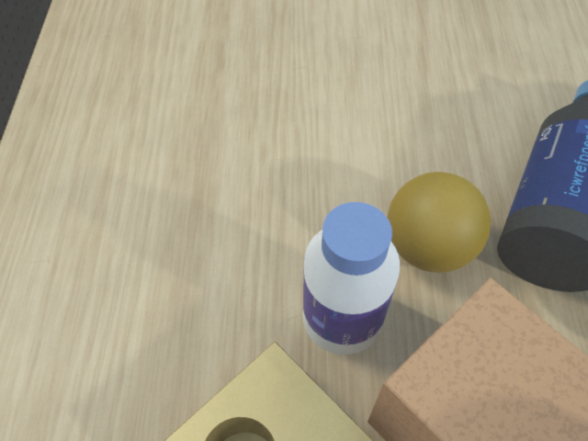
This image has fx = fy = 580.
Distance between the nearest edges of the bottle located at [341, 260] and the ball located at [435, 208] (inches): 0.7
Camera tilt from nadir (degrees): 33
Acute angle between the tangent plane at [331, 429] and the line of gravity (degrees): 90
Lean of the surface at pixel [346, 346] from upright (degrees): 0
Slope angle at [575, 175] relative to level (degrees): 12
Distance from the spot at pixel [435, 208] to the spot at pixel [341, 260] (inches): 3.2
